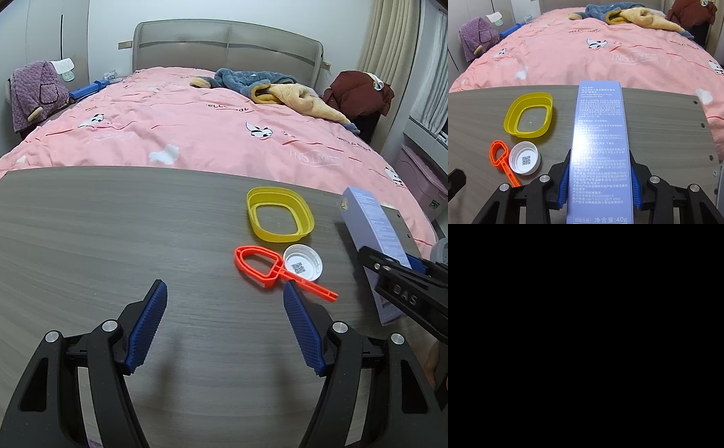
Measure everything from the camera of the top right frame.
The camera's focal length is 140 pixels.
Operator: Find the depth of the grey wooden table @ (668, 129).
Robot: 15.1 centimeters
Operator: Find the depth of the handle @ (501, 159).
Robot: 14.0 centimeters
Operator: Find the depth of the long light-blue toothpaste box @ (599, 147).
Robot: 9.9 centimeters
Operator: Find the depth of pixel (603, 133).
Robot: 10.6 centimeters
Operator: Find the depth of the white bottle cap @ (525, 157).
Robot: 15.0 centimeters
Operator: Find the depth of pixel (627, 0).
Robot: 141.1 centimeters
